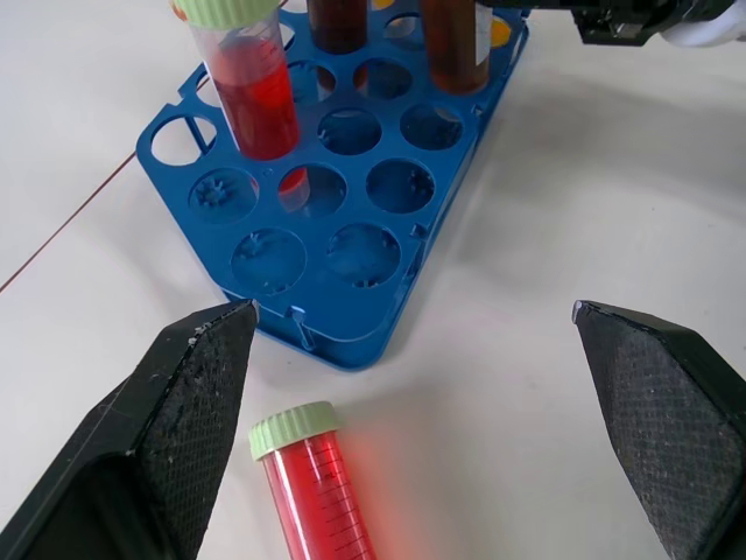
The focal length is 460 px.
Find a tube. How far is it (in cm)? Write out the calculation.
Position in the image: (312, 484)
Endpoints: (274, 500), (350, 479)
Size in pixels = sqrt((350 - 274)^2 + (500 - 479)^2) = 79 px
Actual size: about 2.7 cm
Depth = focal length * actual size / size in pixels = 460 * 2.7 / 79 = 15.7 cm
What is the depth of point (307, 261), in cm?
16.8
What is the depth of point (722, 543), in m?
0.060
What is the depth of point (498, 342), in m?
0.200
